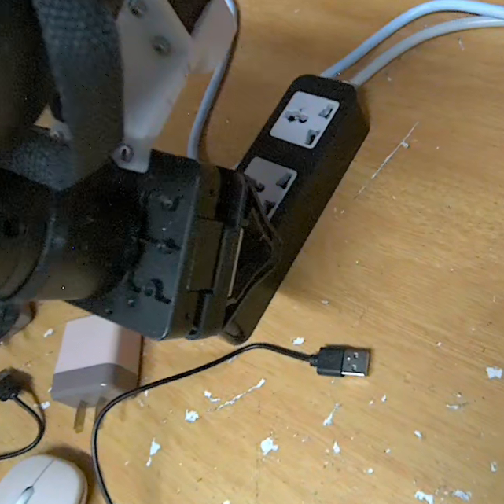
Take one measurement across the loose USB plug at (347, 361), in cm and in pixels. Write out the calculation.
True span ≈ 3.2 cm
Edges: (309, 361), (370, 361)
Span in the image = 370 - 309 = 61 px
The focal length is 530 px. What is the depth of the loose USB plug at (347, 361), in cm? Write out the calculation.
Distance = focal length × true span / span in the image = 530 × 3.2 / 61 = 27.8 cm
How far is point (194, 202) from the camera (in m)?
0.196
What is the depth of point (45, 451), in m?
0.309
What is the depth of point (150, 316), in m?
0.197
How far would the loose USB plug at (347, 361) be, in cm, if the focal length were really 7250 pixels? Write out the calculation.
Distance = focal length × true span / span in the image = 7250 × 3.2 / 61 = 380.3 cm
